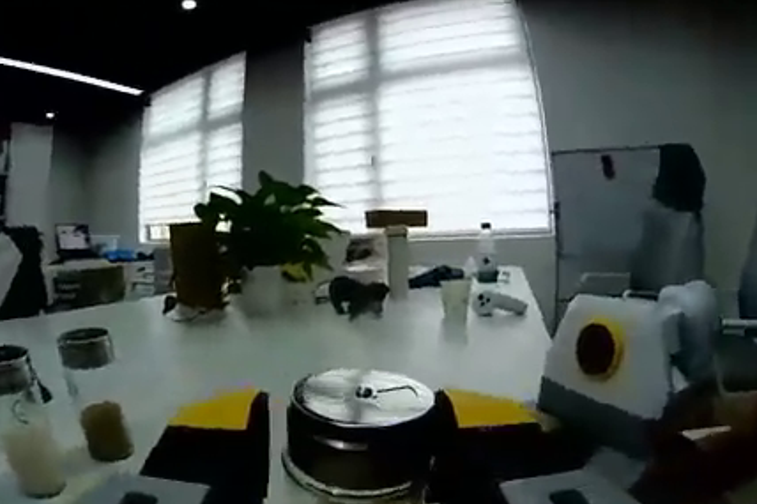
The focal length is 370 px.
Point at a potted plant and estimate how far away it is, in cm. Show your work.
Pixel: (269, 229)
Edges: (224, 261), (321, 215)
Size in the image = √((321 - 224)² + (261 - 215)²) = 107 px
Physical size ≈ 28.2 cm
Depth = focal length × physical size / size in the image = 370 × 28.2 / 107 = 97.5 cm
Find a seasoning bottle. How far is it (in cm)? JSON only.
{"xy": [85, 347], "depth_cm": 24.7}
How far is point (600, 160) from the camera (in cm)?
167.5
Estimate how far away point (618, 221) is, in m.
1.623
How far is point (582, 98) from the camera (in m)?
1.881
